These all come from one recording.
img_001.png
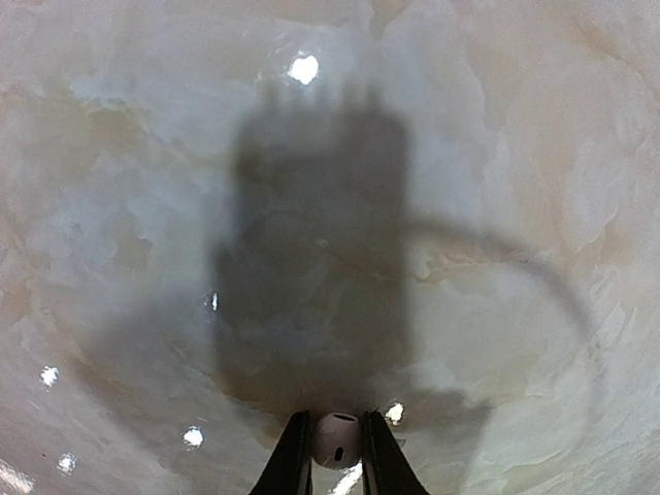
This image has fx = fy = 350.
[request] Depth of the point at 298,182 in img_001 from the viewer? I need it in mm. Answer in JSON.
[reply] {"answer_mm": 72}
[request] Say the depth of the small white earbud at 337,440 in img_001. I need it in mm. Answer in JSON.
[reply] {"answer_mm": 84}
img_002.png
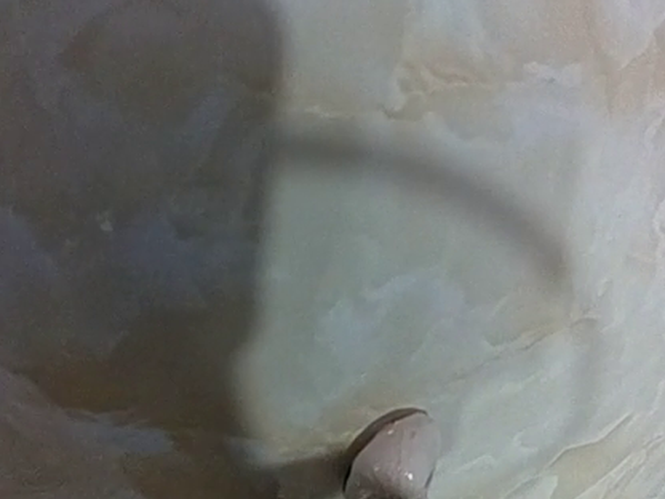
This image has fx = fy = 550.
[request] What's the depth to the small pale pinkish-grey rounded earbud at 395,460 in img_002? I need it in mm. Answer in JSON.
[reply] {"answer_mm": 93}
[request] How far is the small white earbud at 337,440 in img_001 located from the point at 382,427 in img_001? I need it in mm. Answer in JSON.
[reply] {"answer_mm": 13}
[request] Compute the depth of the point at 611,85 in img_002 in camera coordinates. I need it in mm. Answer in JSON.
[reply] {"answer_mm": 85}
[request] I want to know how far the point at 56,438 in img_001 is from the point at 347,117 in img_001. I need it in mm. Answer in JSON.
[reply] {"answer_mm": 158}
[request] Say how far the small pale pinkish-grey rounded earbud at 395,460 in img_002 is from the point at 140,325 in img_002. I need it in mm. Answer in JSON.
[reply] {"answer_mm": 52}
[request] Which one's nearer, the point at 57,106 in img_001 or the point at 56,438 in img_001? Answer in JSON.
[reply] {"answer": "point at 57,106 in img_001"}
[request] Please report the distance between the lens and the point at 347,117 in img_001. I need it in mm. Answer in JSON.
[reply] {"answer_mm": 69}
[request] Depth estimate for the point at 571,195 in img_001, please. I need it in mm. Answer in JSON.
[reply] {"answer_mm": 76}
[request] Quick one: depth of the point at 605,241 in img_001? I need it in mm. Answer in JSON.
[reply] {"answer_mm": 81}
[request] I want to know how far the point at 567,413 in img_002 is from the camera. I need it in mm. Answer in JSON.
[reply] {"answer_mm": 119}
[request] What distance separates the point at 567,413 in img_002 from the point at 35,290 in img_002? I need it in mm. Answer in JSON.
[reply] {"answer_mm": 115}
